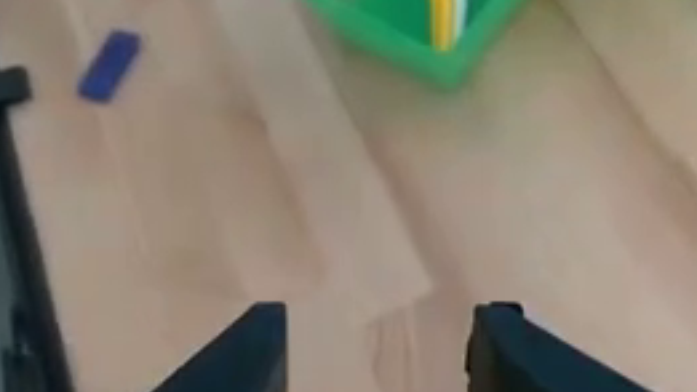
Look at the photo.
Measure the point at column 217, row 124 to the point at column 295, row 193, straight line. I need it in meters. roughly 0.070 meters
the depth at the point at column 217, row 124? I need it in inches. roughly 20.2 inches
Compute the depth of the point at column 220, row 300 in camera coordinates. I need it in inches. roughly 18.2 inches
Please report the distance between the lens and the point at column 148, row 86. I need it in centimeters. roughly 53.6 centimeters
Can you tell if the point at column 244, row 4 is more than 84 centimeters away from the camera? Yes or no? no
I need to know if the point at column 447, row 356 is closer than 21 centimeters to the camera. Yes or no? no
